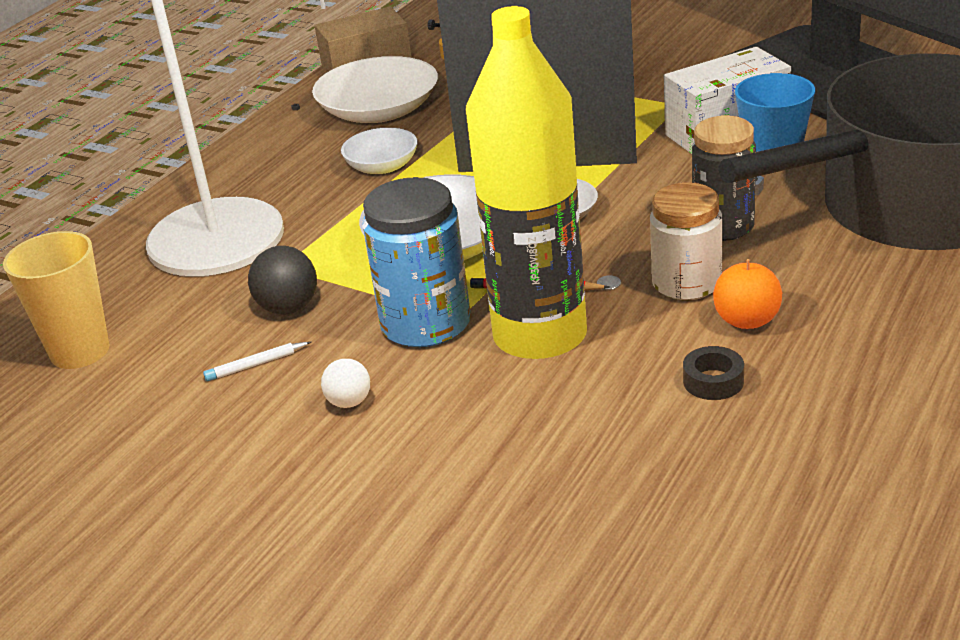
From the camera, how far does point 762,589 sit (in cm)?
96.6

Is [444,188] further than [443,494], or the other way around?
[444,188]

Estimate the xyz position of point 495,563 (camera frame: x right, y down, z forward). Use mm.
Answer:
(12, 183, 1014)

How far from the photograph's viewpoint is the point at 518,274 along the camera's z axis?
1.170 m

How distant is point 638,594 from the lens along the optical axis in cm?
97.4

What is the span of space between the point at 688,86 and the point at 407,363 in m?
0.479

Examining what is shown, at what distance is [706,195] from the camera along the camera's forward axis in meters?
1.238

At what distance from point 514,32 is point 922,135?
0.575 meters

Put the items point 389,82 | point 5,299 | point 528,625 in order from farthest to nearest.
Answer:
point 389,82, point 5,299, point 528,625

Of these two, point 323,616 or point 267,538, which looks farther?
point 267,538

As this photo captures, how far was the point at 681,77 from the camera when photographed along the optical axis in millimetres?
1492

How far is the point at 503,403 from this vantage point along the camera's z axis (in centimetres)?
117.1

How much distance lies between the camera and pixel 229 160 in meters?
1.604

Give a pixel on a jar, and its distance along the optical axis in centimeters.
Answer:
(706,160), 130.0 centimeters

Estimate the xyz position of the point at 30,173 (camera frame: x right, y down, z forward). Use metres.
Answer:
(-1.220, -0.398, 3.667)

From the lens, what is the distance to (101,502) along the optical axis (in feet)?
3.665

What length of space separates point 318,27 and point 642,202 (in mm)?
569

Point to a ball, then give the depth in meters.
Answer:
[282,279], 1.277 meters

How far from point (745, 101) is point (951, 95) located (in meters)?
0.212
